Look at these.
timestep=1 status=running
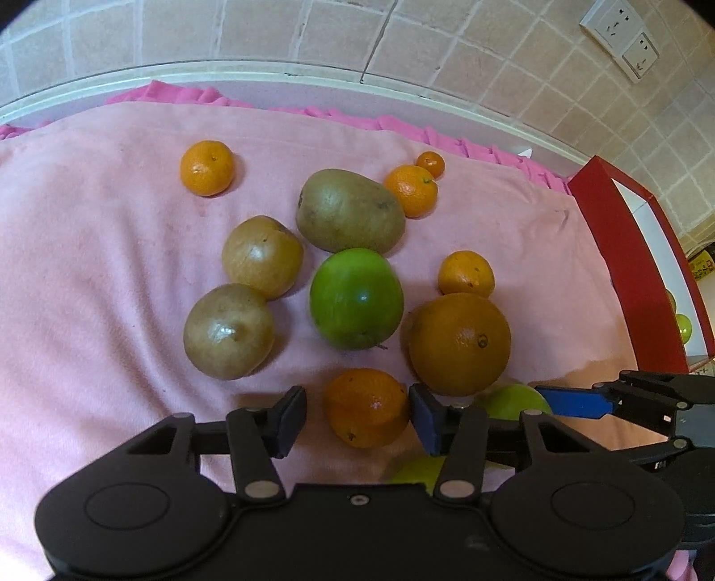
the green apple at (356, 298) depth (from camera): 6 inches
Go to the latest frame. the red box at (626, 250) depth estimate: 12 inches
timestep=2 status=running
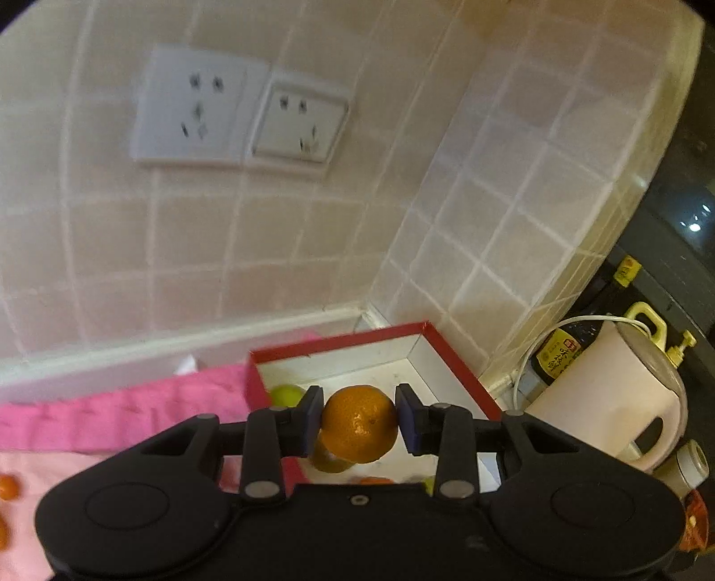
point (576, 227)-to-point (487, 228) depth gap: 3 inches
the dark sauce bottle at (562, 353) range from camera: 19 inches
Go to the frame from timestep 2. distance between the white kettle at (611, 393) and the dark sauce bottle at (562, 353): 7 inches
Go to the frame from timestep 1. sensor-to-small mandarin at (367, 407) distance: 6 inches
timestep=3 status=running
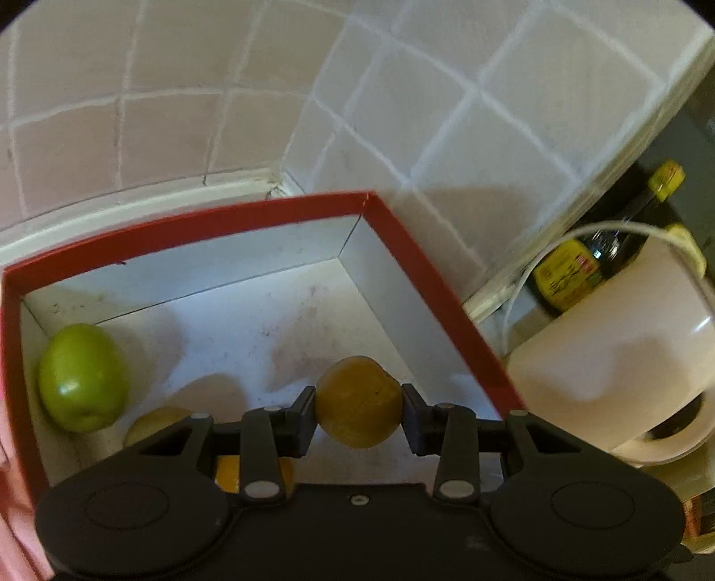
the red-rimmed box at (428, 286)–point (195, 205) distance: 7 inches
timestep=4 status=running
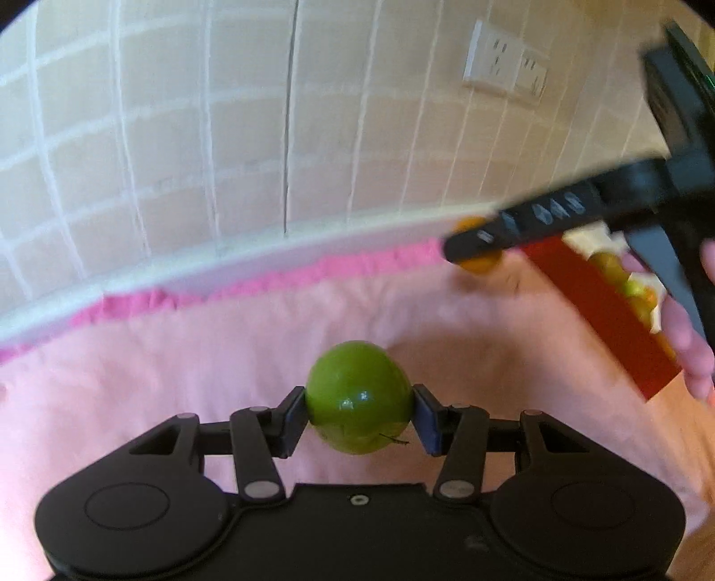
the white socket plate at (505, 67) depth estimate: 13 inches
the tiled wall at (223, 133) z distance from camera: 10 inches
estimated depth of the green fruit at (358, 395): 5 inches
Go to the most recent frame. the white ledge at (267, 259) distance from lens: 14 inches
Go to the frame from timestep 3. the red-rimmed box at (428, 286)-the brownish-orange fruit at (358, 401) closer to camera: the brownish-orange fruit
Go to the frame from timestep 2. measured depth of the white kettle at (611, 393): 12 inches
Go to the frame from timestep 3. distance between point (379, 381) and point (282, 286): 5 inches
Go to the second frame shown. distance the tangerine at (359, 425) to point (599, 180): 12 inches
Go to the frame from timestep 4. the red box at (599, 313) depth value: 13 inches
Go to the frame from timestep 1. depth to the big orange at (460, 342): 6 inches
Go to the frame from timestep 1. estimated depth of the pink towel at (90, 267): 5 inches
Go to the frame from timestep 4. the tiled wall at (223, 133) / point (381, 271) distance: 9 inches
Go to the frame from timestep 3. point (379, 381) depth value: 5 inches
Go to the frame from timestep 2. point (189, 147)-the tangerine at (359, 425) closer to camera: the tangerine at (359, 425)
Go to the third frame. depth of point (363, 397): 5 inches
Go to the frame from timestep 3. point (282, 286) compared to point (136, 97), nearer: point (136, 97)
